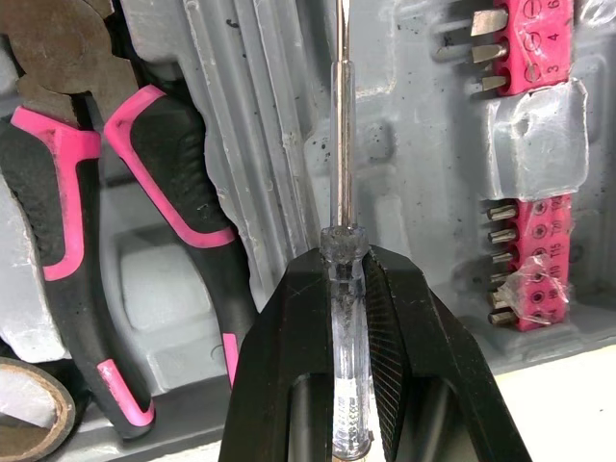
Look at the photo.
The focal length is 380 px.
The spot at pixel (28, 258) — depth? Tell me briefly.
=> It's 4.0in away.
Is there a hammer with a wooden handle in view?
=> No, there is no hammer with a wooden handle in view.
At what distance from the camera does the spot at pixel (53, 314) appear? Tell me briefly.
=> The spot at pixel (53, 314) sits about 4.2in away.
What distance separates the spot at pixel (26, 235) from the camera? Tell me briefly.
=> 3.9in, roughly.
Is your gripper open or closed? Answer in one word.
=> Closed
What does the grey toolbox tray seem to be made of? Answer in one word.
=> Plastic
